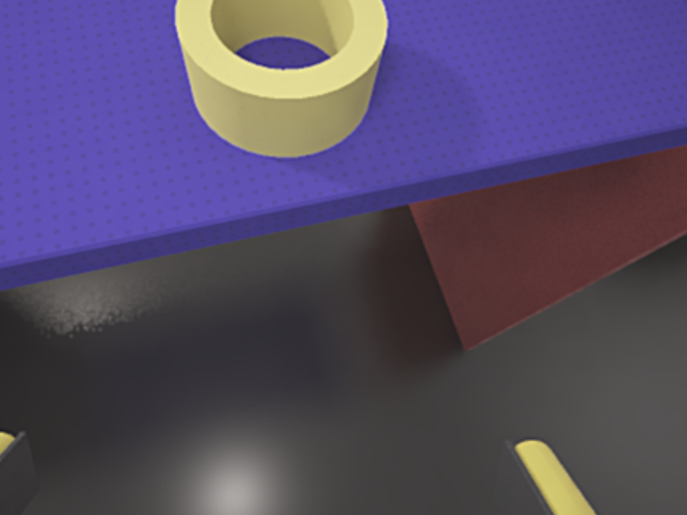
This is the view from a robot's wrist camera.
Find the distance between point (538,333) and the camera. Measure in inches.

I'd say 50.1 in.

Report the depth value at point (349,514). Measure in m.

About 1.038 m from the camera.

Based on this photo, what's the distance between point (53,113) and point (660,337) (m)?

Close to 1.504 m.

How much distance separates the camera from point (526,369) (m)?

Approximately 1.229 m.

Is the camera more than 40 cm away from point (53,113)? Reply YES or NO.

NO

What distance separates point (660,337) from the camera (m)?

Looks like 1.315 m.

